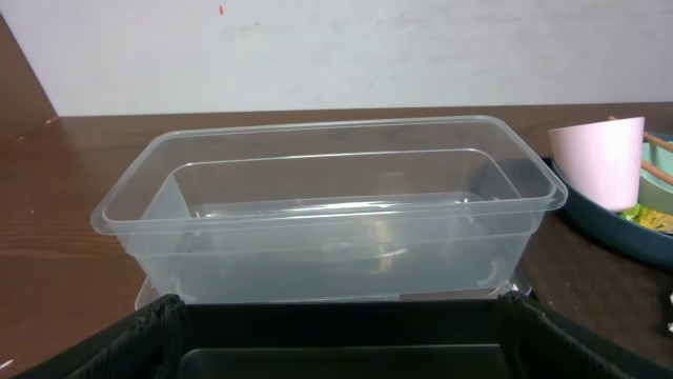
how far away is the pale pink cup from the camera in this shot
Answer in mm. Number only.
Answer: 304
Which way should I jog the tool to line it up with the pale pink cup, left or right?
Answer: right
